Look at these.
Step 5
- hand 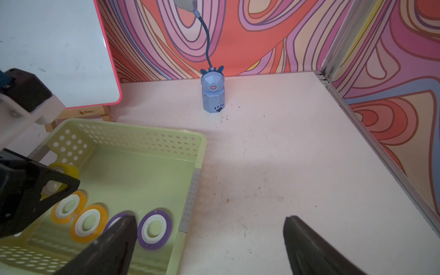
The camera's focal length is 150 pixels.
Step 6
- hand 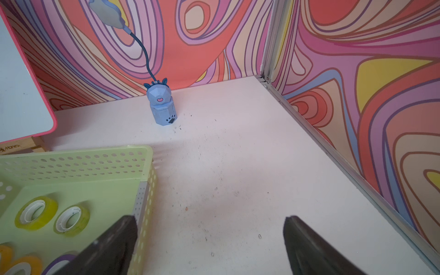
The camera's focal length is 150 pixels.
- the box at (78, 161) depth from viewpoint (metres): 0.275
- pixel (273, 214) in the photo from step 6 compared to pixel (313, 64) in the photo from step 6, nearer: pixel (273, 214) in the photo from step 6
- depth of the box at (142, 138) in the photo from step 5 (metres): 0.312
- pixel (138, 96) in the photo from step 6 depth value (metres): 0.514
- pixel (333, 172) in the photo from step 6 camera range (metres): 0.325
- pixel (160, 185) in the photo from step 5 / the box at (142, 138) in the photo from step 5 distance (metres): 0.094
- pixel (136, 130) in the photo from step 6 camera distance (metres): 0.414
